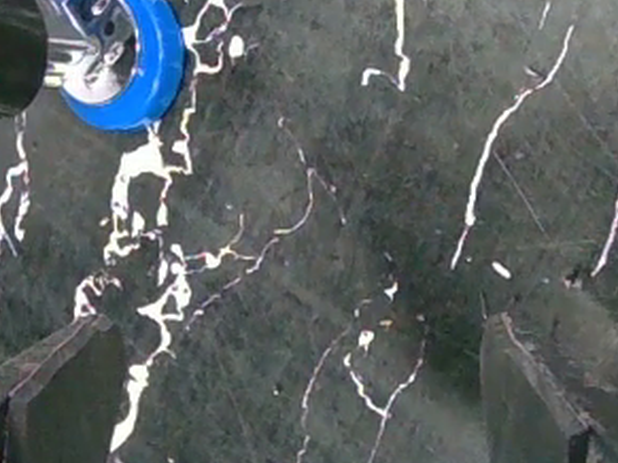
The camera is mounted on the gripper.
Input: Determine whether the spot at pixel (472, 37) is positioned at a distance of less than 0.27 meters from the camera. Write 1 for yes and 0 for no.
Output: 1
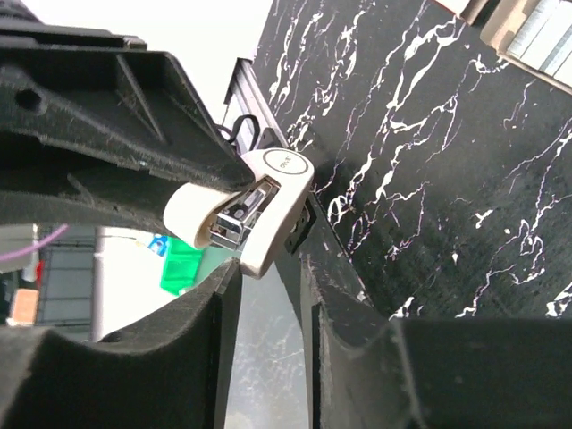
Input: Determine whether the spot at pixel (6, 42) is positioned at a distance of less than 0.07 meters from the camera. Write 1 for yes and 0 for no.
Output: 0
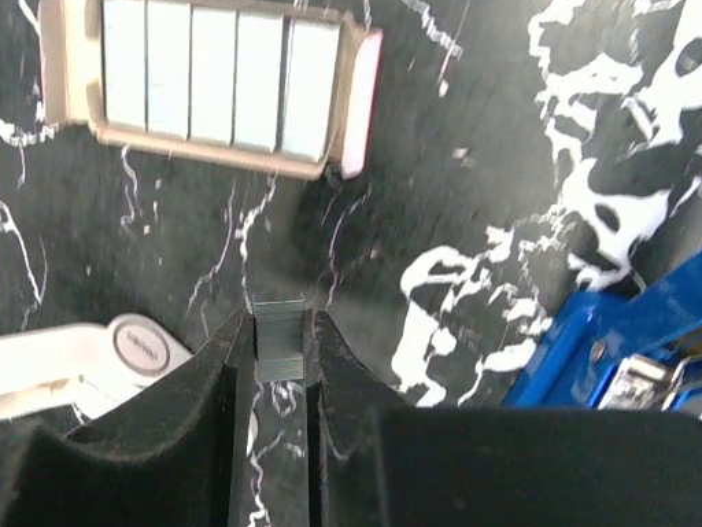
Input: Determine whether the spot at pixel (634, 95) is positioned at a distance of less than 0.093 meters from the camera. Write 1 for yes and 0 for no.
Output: 0
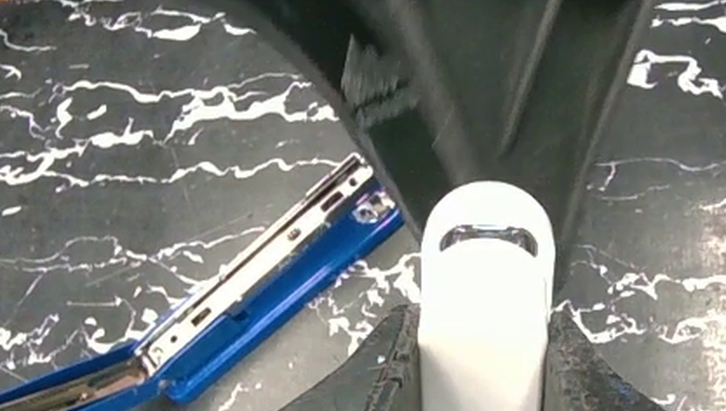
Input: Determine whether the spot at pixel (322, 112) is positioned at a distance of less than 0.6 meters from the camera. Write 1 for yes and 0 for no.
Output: 1
